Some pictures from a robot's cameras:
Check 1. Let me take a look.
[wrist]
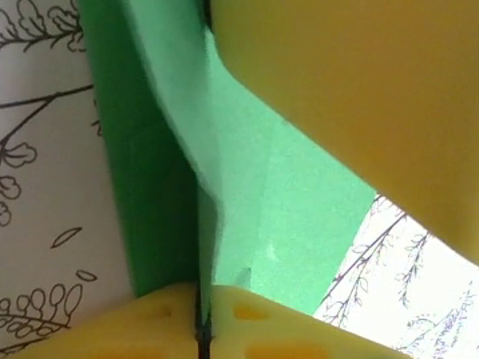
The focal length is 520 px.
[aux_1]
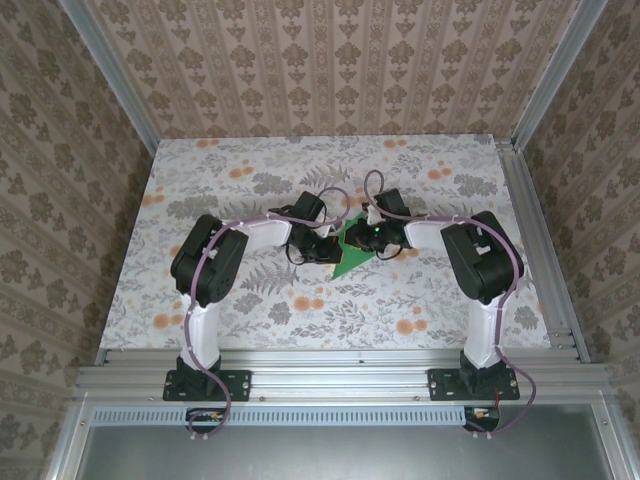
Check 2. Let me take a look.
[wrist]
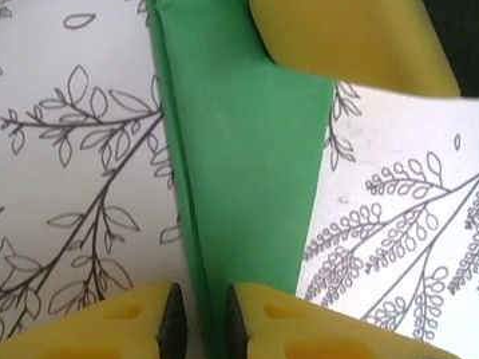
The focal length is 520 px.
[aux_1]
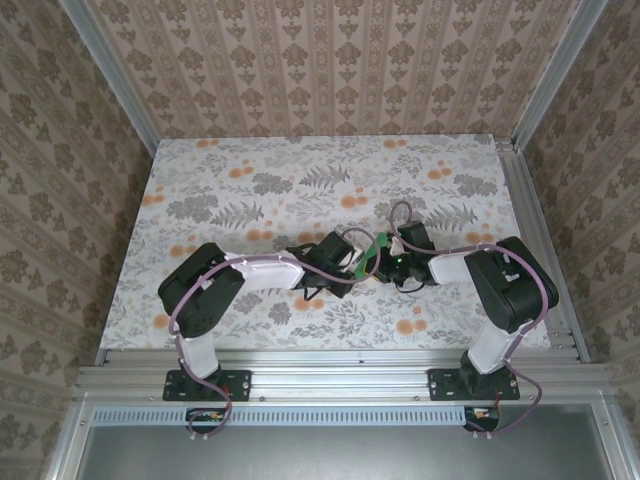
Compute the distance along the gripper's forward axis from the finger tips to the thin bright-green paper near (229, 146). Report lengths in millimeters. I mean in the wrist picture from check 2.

16 millimetres

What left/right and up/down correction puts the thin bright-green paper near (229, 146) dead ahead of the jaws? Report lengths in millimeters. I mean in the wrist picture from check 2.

5 millimetres right, 25 millimetres up

